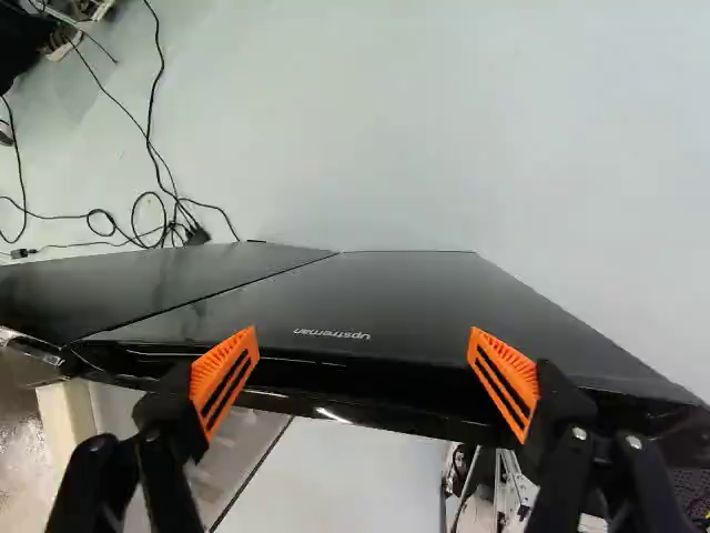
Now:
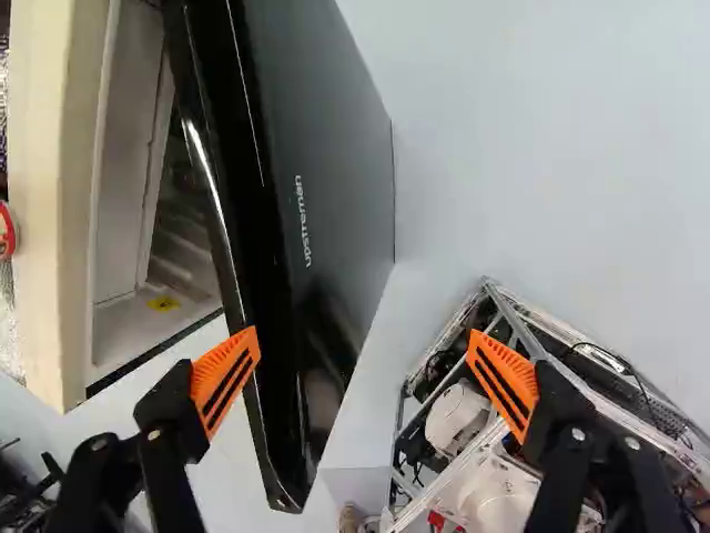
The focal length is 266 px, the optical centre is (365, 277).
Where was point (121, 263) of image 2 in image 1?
hidden
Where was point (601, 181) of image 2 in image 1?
[546, 250]
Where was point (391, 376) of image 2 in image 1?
[427, 475]
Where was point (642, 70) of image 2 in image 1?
[540, 152]
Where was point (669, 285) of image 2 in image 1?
[660, 321]
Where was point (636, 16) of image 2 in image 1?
[516, 114]
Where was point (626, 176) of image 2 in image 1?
[566, 239]
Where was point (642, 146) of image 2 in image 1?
[569, 210]
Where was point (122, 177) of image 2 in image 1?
hidden
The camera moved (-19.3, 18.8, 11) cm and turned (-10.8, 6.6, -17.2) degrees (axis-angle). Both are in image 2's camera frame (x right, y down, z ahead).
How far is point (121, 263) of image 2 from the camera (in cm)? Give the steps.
In image 1: hidden, so can't triangulate
Depth by eye ≈ 31.8 cm
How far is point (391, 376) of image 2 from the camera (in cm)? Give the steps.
In image 1: (427, 475)
Lens distortion: small
With the camera's turn undone = (427, 475) rotated by (10.8, -6.6, 17.2) degrees = (344, 409)
Disparity in x = 344 − 391 = -47 px
Pixels from centre = 344 − 365 = -21 px
Depth = (focal length × move right − pixels from centre × move ahead) / disparity = (266 × (-19.3) − (-21) × 11) / (-47) = (-5133.8 − (-231)) / (-47) = -4902.8 / (-47) = 104.3 cm
